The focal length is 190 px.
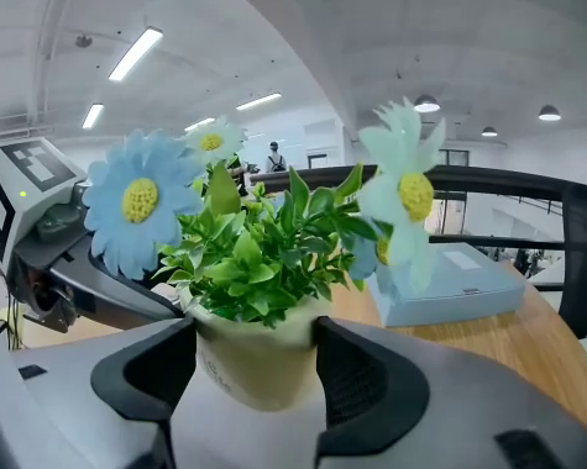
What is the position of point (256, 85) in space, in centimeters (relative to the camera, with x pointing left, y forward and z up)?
(84.2, 410.6, 396.9)

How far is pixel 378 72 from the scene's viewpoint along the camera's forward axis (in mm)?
3490

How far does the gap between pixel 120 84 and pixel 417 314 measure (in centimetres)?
555.6

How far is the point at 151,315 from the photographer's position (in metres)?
0.088

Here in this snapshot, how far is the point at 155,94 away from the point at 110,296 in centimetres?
584.7

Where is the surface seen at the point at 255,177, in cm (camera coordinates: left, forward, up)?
(15.7, 75.4, 24.2)

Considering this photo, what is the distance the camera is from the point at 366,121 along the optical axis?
5.742 m

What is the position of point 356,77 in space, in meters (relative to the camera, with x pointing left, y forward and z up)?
(-1.706, 3.782, 3.814)

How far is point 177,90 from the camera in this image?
345.1cm

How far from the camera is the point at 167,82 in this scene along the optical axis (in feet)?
9.710

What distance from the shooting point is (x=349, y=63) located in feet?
10.649

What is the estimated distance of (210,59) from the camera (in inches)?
106.66

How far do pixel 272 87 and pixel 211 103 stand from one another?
1.920 metres

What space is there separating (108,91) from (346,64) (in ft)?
17.955

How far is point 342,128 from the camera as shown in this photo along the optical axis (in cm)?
449.4

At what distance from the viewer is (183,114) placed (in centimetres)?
468.2

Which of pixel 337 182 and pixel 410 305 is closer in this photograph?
pixel 410 305

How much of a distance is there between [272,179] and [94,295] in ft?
2.320

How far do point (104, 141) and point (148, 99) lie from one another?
167.1cm
